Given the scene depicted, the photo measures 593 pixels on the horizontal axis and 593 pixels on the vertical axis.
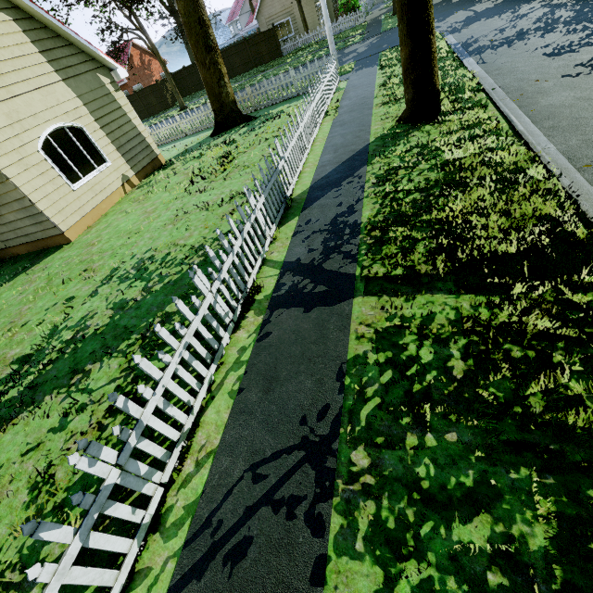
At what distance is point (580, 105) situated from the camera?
5.52 meters

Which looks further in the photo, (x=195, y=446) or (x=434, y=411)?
(x=195, y=446)

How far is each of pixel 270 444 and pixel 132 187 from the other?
12068mm

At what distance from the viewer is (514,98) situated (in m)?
6.66

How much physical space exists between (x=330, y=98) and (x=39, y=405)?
12.4 metres

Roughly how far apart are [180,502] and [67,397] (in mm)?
2649

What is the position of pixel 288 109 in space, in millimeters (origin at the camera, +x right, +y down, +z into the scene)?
(-334, -7910, 12562)

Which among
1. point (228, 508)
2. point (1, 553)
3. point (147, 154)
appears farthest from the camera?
point (147, 154)

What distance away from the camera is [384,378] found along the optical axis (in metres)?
2.99

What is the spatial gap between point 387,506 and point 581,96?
8.04 m

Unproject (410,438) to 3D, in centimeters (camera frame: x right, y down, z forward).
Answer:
(98, 122, 255)

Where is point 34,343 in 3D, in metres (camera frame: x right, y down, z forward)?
(-5.01, 0.90, 5.68)

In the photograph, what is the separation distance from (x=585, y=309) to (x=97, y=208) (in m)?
12.5

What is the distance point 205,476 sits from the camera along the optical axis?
2891 millimetres

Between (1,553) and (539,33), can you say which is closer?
(1,553)

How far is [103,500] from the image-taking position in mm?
2324

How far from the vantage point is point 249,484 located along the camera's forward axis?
106 inches

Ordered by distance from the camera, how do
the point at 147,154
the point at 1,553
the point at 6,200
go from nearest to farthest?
the point at 1,553 → the point at 6,200 → the point at 147,154

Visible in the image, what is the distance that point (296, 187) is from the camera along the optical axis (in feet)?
22.5

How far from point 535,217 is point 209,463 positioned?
482 centimetres

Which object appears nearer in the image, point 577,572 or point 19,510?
point 577,572

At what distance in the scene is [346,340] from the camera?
344 centimetres

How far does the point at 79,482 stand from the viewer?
323cm
